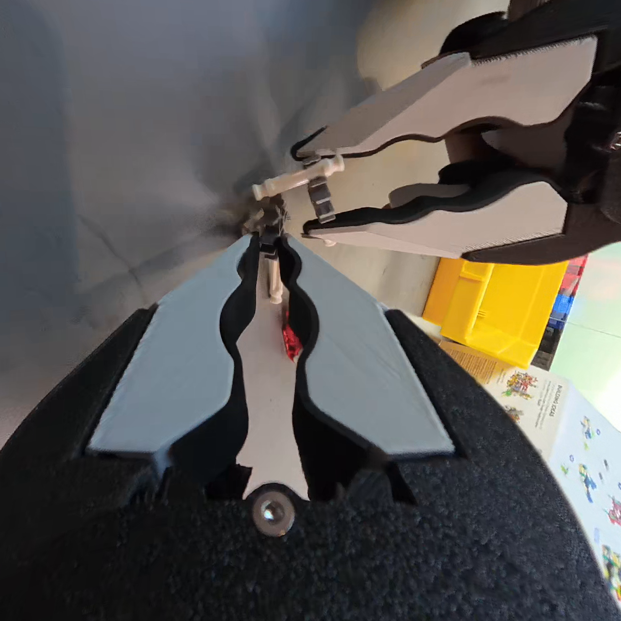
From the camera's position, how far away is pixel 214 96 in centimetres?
11.6

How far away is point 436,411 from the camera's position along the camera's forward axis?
2.98 inches

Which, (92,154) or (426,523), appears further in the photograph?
(92,154)

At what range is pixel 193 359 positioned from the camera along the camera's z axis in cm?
8.0

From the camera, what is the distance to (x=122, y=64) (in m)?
0.090

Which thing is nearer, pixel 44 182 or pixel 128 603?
pixel 128 603

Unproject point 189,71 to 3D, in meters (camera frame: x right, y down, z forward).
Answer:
(-0.038, -0.075, 0.106)

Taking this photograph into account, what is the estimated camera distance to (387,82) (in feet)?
0.671

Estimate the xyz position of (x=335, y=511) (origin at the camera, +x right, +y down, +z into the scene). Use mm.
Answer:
(3, 28, 55)

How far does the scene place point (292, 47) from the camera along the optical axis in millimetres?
137

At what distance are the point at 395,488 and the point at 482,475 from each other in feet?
0.047

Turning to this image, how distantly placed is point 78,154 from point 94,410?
67mm

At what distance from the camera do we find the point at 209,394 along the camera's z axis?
0.074 meters

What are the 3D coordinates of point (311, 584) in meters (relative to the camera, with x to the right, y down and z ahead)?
(0.000, 0.033, 0.049)

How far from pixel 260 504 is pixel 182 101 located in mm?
113

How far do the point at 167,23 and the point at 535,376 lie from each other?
1.646ft

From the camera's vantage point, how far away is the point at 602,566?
0.408 m

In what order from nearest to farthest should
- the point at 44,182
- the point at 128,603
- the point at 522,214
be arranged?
the point at 128,603
the point at 44,182
the point at 522,214

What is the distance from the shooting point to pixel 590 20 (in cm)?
11.8

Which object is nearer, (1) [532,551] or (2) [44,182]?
(1) [532,551]

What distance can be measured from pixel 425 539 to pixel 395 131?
4.68 inches

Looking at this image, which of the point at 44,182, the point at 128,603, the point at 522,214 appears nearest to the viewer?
the point at 128,603
